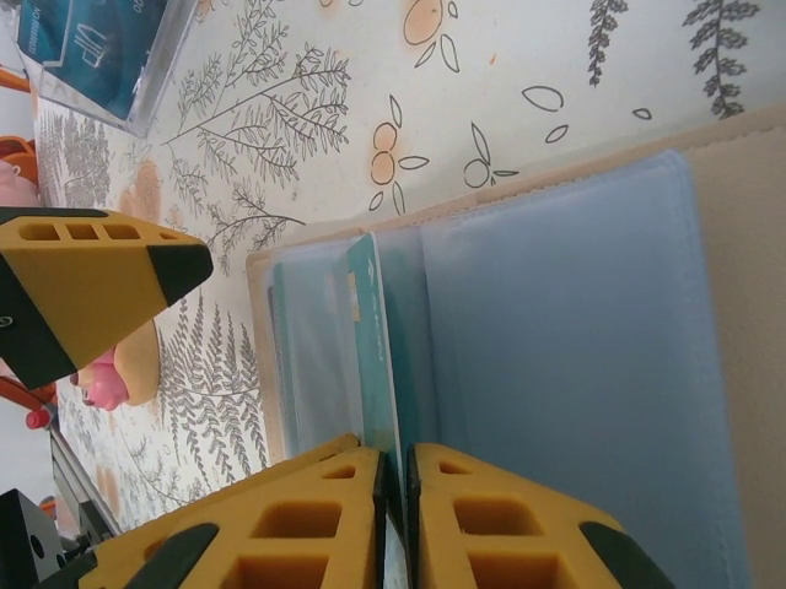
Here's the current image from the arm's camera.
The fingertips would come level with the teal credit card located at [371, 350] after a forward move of 1.2 centimetres.
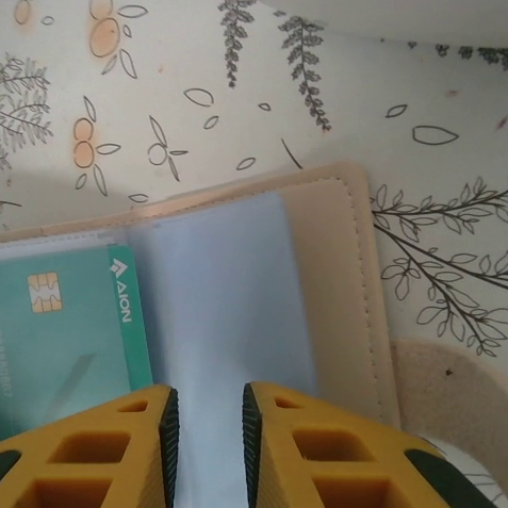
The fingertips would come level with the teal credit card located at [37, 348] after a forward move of 3.2 centimetres.
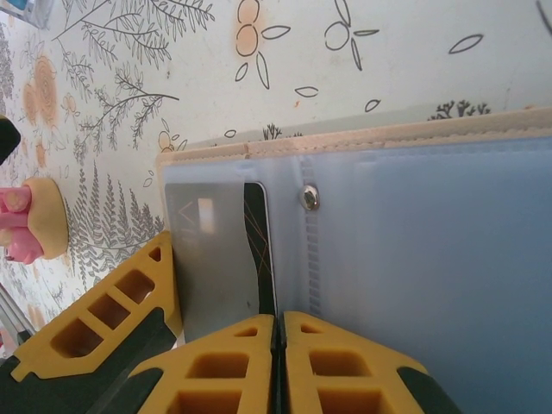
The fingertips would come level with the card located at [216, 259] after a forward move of 3.2 centimetres.
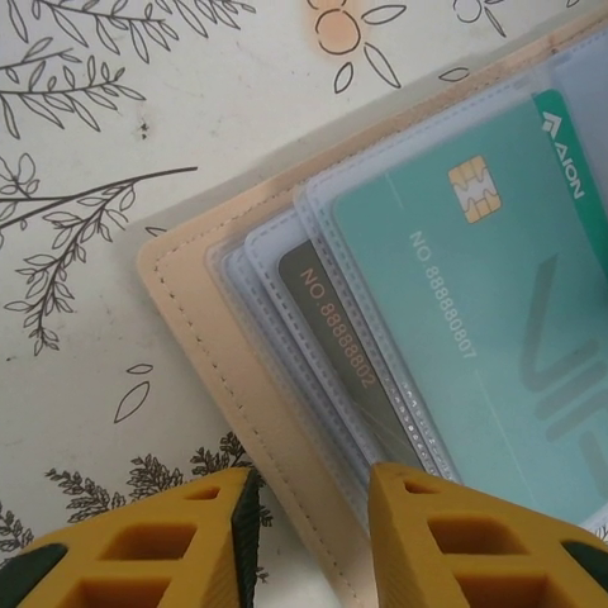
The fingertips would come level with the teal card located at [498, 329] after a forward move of 1.9 centimetres.
